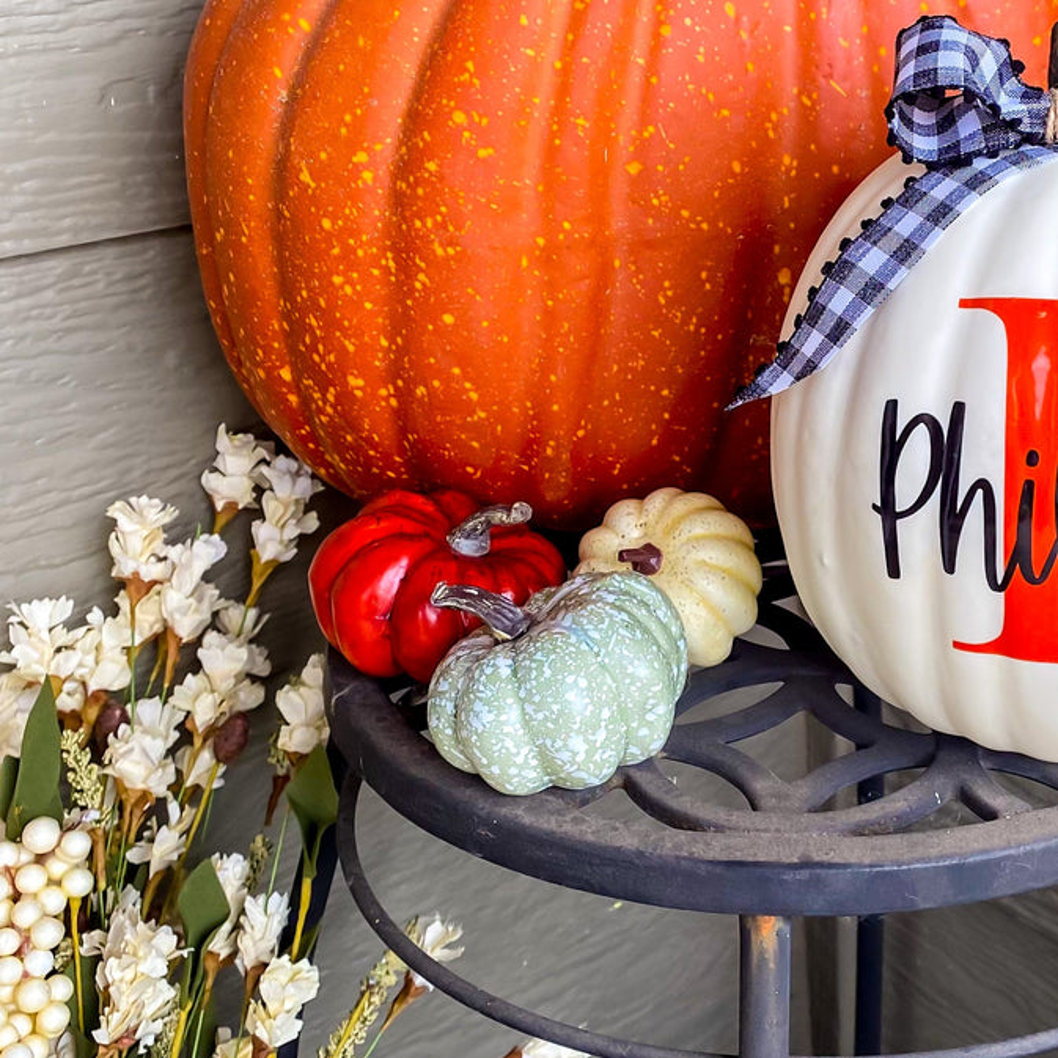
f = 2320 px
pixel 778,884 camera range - 74.5 centimeters
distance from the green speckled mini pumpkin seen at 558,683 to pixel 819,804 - 10.4 centimeters
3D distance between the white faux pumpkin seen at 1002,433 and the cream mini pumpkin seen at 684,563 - 16.8 centimeters
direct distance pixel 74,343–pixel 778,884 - 41.1 centimeters
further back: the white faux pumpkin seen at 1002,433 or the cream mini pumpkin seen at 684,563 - The cream mini pumpkin
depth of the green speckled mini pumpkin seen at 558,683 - 76.4 centimeters
